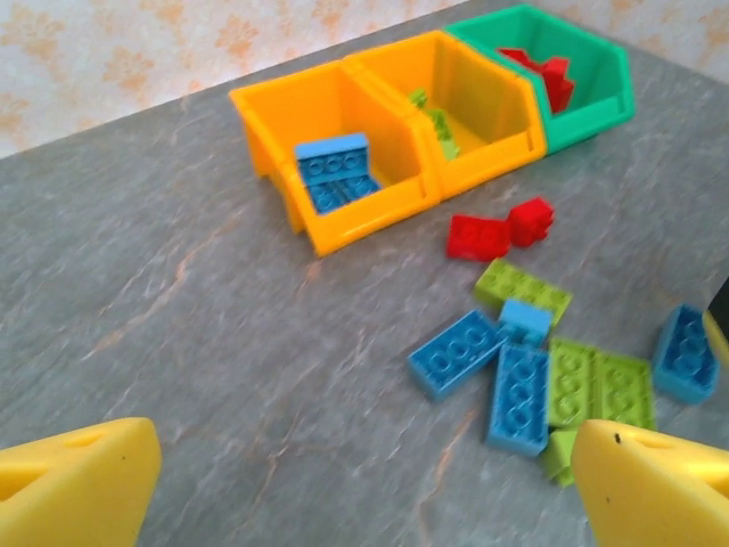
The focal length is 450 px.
- Should the camera swing left or right to carry the lime green lego at pixel x=502, y=282 away from the centre of the view?
- Left
- Plotting raw top-origin pixel (x, y) centers on a standard y-up chart, which point sits nearer the chart's bottom, the blue lego at pixel x=517, y=427 or the lime green lego at pixel x=502, y=282?
- The lime green lego
- Suppose someone pokes the blue lego at pixel x=517, y=427 so it slides right in the picture; does it go away from the centre or toward the centre of the frame?
- Away from the centre
- If only the blue lego at pixel x=517, y=427 can be moved, which way, right or left, should it go in the camera image to line up with the gripper?
- Left
